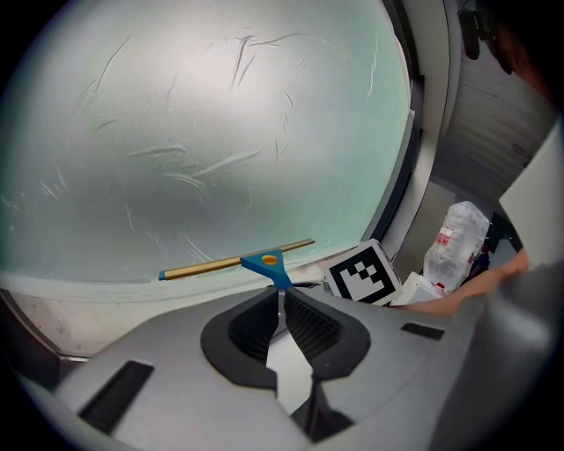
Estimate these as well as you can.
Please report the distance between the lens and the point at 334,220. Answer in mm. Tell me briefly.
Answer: Measured from the camera, the point at 334,220 is 435 mm away.
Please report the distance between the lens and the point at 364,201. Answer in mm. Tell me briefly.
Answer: Measured from the camera, the point at 364,201 is 571 mm away.
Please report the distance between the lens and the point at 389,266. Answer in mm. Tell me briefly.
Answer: Measured from the camera, the point at 389,266 is 105 mm away.
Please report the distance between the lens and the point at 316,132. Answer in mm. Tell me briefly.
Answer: Measured from the camera, the point at 316,132 is 214 mm away.
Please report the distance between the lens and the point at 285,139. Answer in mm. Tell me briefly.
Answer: Measured from the camera, the point at 285,139 is 186 mm away.
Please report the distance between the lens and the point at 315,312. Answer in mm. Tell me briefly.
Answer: Measured from the camera, the point at 315,312 is 70 mm away.
